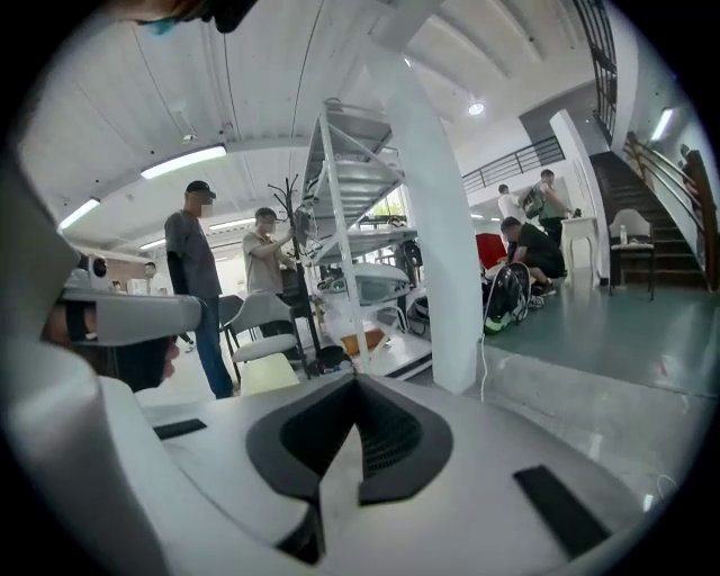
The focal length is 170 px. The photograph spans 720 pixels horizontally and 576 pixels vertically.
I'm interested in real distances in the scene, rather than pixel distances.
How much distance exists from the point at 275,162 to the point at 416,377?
3.168m

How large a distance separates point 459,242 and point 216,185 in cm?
347.0

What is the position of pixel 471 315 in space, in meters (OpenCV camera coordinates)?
(0.579, 0.149, 0.774)

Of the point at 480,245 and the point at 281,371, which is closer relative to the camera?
the point at 281,371

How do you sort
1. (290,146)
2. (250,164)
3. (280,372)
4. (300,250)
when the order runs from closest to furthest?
(280,372) < (300,250) < (290,146) < (250,164)

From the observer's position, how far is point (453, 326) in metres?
0.781

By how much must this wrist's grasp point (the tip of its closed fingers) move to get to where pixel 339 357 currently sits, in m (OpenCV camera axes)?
(-0.124, 0.407, 0.947)

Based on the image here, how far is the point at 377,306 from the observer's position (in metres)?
0.867

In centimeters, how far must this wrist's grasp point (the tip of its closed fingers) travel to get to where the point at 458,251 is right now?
83.1

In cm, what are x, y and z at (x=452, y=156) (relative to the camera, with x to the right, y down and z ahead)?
(51.4, -71.4, 72.9)

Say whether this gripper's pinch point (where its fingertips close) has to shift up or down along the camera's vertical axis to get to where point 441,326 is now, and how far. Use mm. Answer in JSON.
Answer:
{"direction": "down", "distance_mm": 160}

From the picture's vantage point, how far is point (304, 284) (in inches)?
53.85

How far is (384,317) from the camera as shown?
1682mm

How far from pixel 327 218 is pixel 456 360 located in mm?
1566

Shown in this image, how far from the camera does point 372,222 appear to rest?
201.52 inches

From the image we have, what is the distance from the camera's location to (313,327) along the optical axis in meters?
1.357

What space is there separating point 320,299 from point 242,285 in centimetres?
372.1

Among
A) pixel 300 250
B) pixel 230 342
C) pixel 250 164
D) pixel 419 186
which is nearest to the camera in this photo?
pixel 419 186

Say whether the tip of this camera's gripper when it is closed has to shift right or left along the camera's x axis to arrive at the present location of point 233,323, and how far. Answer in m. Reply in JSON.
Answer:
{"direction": "left", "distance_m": 0.859}

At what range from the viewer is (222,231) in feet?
12.977

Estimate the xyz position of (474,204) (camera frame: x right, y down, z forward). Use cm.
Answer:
(375.9, -270.3, 461.5)

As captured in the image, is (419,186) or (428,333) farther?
(428,333)

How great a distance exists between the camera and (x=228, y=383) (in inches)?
36.27

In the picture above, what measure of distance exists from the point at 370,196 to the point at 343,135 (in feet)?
1.851

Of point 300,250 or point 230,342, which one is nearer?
point 230,342

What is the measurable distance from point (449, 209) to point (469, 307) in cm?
49.7

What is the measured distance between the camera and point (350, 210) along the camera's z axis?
4.935ft
